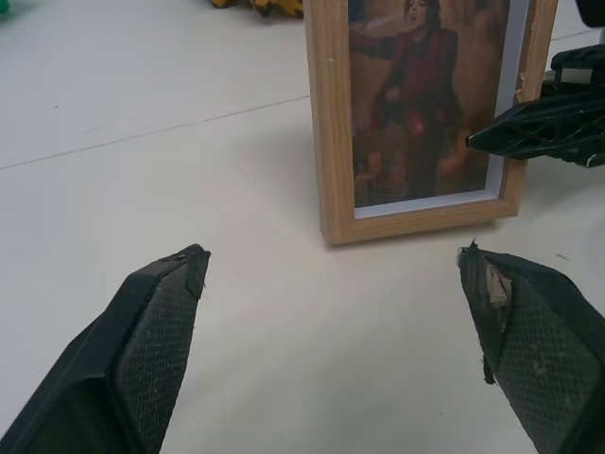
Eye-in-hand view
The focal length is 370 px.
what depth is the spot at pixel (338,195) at approx. 20.9 cm
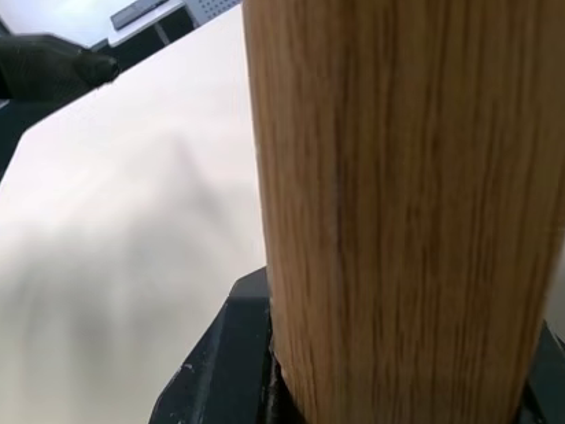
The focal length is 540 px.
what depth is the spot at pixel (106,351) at approx. 26.5 cm
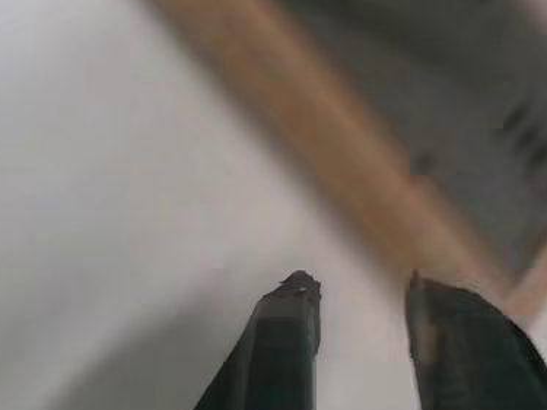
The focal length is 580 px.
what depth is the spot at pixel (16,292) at approx. 11.1 cm
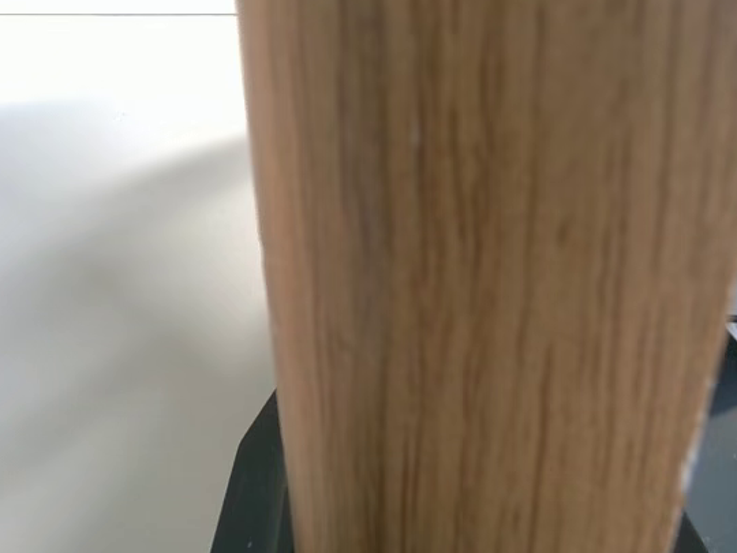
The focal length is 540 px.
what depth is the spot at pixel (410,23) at approx. 5.0 cm
